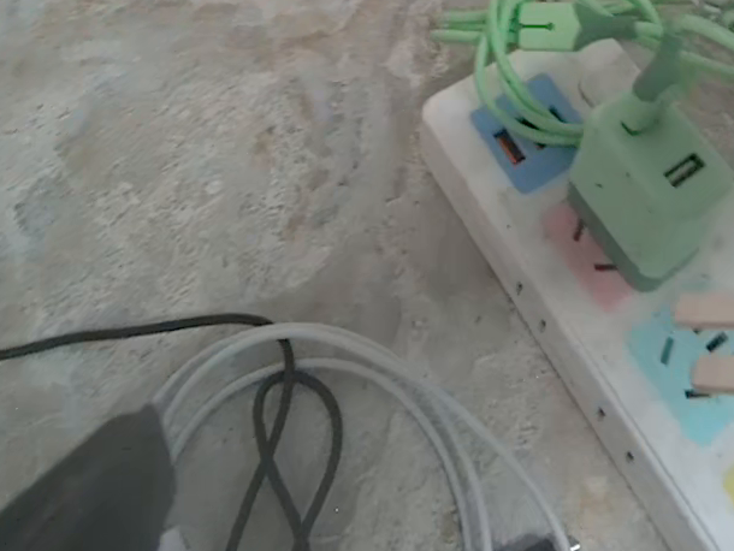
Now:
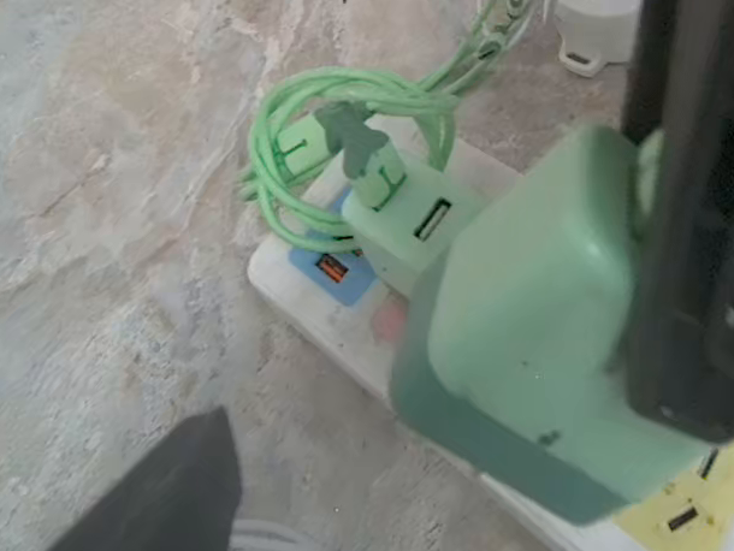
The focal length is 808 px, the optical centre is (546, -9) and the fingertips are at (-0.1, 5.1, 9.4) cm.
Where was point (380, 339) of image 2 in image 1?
[549, 239]
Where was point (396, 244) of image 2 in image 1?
[643, 175]
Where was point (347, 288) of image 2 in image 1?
[522, 174]
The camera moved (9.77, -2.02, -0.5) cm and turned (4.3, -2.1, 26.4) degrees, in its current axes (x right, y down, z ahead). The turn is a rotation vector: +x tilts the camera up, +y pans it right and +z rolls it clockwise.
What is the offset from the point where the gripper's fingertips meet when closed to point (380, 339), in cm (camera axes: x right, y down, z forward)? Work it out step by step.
Match in image 1: (549, 239)
Lens distortion: small
Without the rotation = (549, 239) rotated by (-4.3, 2.1, -26.4) degrees = (705, 271)
Shift in x = 705 - 380 = 325 px
Pixels from centre = 705 - 546 = 159 px
Depth = (focal length * move right - pixels from centre * move ahead) / shift = (808 * 9.77 - 159 * (-0.5)) / 325 = (7894.16 - (-79.5)) / 325 = 7973.66 / 325 = 24.5 cm
Right of the camera ≈ -5.0 cm
Down from the camera ≈ 9.8 cm
From the fingertips = (right, down, depth) - fingertips = (-5.0, 9.8, 24.5) - (-0.1, 5.1, 9.4) = (-4.9, 4.7, 15.1) cm
Between the fingers? no
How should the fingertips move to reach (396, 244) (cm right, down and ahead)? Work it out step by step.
Match in image 1: (643, 175)
Lens distortion: small
Without the rotation = (643, 175) rotated by (-4.3, 2.1, -26.4) degrees = (762, 168)
Shift in x = 762 - 396 = 366 px
Pixels from centre = 762 - 546 = 216 px
Depth = (focal length * move right - pixels from centre * move ahead) / shift = (808 * 9.77 - 216 * (-0.5)) / 366 = (7894.16 - (-108)) / 366 = 8002.16 / 366 = 21.9 cm
Right of the camera ≈ -4.0 cm
Down from the camera ≈ 6.4 cm
From the fingertips = (right, down, depth) - fingertips = (-4.0, 6.4, 21.9) - (-0.1, 5.1, 9.4) = (-3.9, 1.3, 12.5) cm
Between the fingers? no
